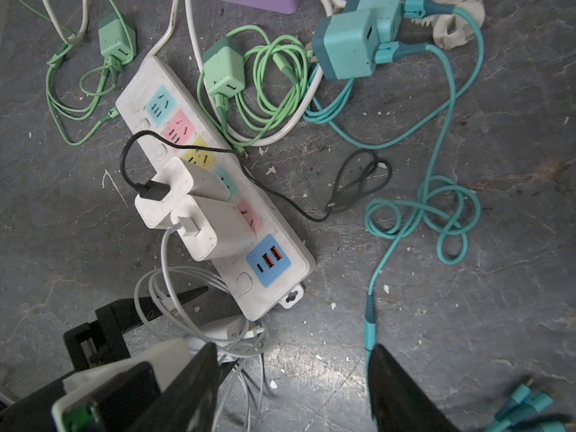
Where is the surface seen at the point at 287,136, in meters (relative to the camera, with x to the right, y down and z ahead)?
(0.000, -0.079, 0.257)

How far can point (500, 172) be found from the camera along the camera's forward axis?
189 mm

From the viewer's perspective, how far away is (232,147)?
0.908ft

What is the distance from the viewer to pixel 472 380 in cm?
18.5

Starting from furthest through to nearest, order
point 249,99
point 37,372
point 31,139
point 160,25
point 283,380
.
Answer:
point 31,139, point 37,372, point 160,25, point 249,99, point 283,380

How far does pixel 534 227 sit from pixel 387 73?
0.559 ft

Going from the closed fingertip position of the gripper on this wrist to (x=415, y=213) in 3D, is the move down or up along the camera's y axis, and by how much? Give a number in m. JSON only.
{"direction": "up", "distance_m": 0.052}

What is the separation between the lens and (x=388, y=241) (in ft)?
0.703

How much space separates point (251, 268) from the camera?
0.226m

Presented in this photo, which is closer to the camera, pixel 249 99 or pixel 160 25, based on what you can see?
pixel 249 99

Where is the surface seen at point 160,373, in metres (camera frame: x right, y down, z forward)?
(-0.061, 0.071, 0.119)

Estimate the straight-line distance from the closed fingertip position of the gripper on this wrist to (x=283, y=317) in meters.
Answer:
0.155

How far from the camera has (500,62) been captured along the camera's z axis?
0.195 meters

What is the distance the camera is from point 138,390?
0.110 metres

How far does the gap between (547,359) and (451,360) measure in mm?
62

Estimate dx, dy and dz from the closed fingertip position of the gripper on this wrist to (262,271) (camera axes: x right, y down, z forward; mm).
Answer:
(-25, -3, 129)

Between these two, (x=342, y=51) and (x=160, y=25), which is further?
(x=160, y=25)

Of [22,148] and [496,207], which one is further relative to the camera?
[22,148]

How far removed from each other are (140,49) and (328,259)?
37.1 cm

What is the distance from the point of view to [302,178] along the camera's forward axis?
0.247 metres

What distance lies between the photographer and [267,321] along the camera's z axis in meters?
0.248

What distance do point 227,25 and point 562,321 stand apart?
0.415 m

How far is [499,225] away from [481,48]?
131 mm

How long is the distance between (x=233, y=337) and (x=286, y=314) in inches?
2.12

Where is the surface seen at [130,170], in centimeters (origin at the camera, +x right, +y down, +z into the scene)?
(-21.1, -5.8, 33.2)

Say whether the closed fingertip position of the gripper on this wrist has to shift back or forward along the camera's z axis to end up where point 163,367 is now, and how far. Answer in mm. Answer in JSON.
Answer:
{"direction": "forward", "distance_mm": 26}

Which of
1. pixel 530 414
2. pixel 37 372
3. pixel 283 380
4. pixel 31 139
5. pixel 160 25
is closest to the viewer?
pixel 530 414
